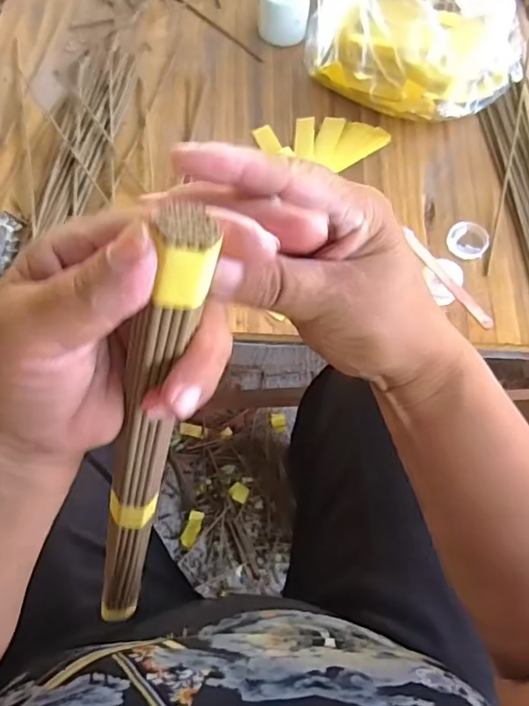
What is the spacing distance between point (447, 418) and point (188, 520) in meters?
0.649

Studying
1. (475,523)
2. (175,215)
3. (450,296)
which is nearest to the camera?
(175,215)

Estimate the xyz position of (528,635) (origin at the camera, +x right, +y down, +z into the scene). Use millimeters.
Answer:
(123, 131, 250)

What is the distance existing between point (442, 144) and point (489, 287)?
17.6 centimetres

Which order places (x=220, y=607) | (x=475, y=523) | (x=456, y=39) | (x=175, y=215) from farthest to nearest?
1. (x=456, y=39)
2. (x=220, y=607)
3. (x=475, y=523)
4. (x=175, y=215)

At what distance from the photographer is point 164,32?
2.100ft

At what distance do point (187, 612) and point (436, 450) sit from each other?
0.839 feet

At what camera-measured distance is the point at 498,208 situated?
540 mm

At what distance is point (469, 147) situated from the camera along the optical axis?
57.6 cm

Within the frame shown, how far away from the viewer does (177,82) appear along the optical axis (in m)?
0.609

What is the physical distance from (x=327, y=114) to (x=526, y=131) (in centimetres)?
21.0

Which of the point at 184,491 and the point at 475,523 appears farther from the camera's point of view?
the point at 184,491

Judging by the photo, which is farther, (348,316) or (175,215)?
(348,316)

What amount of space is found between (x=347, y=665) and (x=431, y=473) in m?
0.097

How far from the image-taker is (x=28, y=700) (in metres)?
0.223

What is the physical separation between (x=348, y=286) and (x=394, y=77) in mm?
442

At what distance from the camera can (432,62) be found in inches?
20.69

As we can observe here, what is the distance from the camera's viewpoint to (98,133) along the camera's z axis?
0.564 metres

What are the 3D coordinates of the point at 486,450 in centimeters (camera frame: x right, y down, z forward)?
(9.8, 4.3, 23.9)

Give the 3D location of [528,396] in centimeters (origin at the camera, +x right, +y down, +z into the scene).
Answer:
(33.0, 5.5, 68.0)

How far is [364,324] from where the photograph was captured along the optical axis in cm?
21.1

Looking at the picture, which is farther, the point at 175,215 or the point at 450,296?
the point at 450,296

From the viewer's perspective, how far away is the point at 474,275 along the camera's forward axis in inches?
20.13
